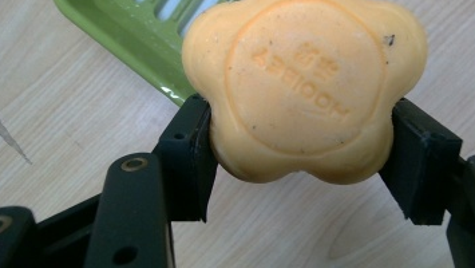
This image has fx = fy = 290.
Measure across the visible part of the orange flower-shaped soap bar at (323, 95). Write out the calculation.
Physical size ≈ 5.4 cm
Edge pixels: (211, 9), (389, 146)
Size in pixels = √((389 − 211)² + (146 − 9)²) = 225 px
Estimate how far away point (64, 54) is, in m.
0.18
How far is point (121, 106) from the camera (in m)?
0.19
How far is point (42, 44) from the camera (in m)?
0.18
